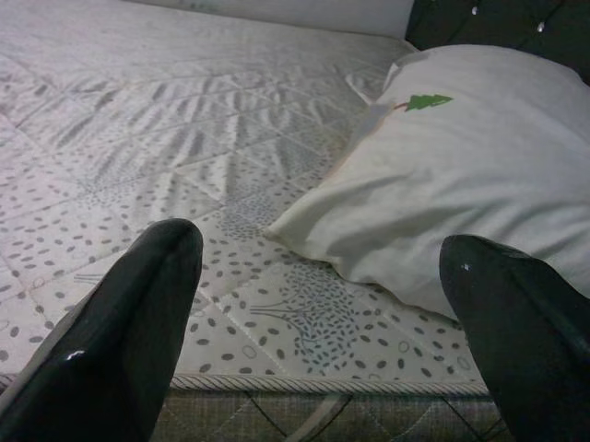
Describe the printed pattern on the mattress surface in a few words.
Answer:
Small grey ovals and tree-like designs
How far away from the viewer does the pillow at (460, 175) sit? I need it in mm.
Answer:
299 mm.
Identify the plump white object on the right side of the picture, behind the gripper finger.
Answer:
It is a pillow in a white pillowcase.
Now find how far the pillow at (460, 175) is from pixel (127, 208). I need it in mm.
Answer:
319 mm.
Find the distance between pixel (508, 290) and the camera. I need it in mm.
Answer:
74 mm.
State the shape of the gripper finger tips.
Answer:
The gripper finger tips are rounded.
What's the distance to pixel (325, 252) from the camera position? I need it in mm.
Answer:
344 mm.
